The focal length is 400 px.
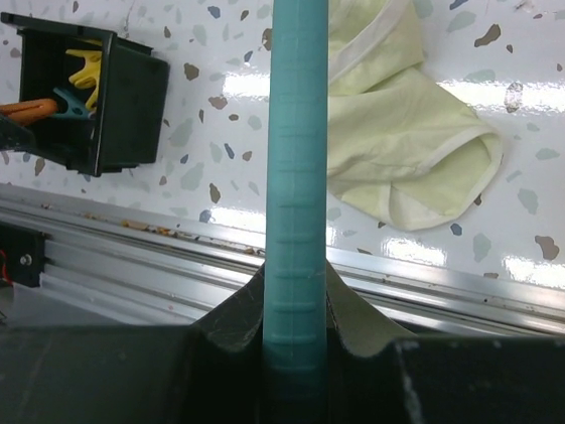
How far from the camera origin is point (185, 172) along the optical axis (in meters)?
0.398

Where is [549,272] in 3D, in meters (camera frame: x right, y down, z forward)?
(0.190, 0.043, 0.271)

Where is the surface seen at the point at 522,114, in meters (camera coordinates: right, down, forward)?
(0.169, -0.069, 0.270)

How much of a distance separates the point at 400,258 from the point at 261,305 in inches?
9.57

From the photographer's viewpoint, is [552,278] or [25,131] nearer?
[552,278]

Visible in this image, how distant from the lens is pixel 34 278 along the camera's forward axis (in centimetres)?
49.9

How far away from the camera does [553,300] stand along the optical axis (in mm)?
272

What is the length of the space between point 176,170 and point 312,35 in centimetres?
35.1

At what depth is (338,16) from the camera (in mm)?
291

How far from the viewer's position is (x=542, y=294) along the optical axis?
27.4 cm

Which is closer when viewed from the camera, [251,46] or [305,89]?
[305,89]

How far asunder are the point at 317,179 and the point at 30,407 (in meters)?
0.049

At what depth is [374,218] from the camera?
1.055ft

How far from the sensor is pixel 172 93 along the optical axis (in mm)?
396

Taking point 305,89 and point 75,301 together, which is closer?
point 305,89

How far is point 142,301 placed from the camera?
1.423 ft

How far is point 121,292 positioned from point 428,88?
374 millimetres
